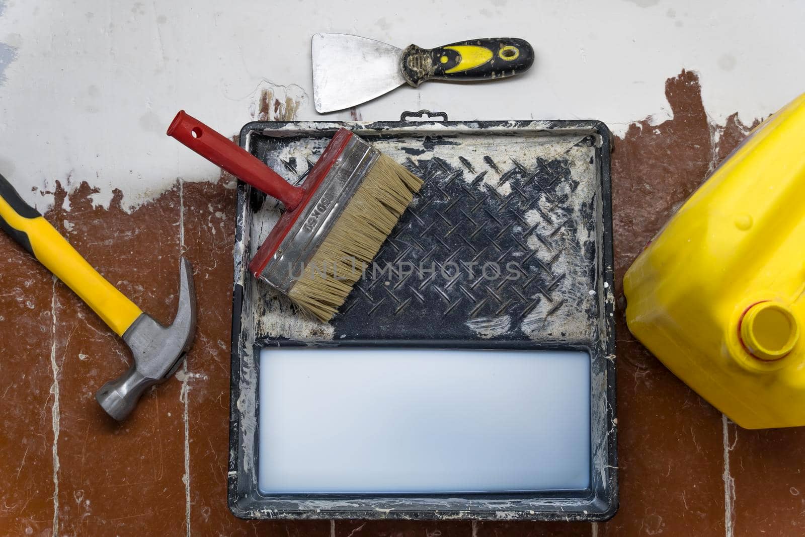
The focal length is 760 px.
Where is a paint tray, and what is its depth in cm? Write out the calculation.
Location: (444, 304)
Edges: (247, 517), (605, 127)
Size in pixels = sqrt((605 - 247)**2 + (517 - 127)**2) = 529 px
Real size ~ 45.8 cm
Depth = focal length * real size / size in pixels = 760 * 45.8 / 529 = 65.8 cm
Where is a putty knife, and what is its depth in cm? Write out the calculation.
Location: (409, 66)
Edges: (314, 74), (533, 55)
Size in pixels = sqrt((533 - 314)**2 + (74 - 55)**2) = 220 px
Real size ~ 20.0 cm
Depth = focal length * real size / size in pixels = 760 * 20.0 / 220 = 69.1 cm
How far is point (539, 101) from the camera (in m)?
0.700
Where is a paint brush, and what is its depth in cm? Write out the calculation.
Location: (317, 212)
Edges: (172, 122), (378, 250)
Size in pixels = sqrt((378 - 172)**2 + (250 - 122)**2) = 243 px
Real size ~ 19.7 cm
Depth = focal length * real size / size in pixels = 760 * 19.7 / 243 = 61.6 cm
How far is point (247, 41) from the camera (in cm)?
71.3
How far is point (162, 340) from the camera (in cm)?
66.5
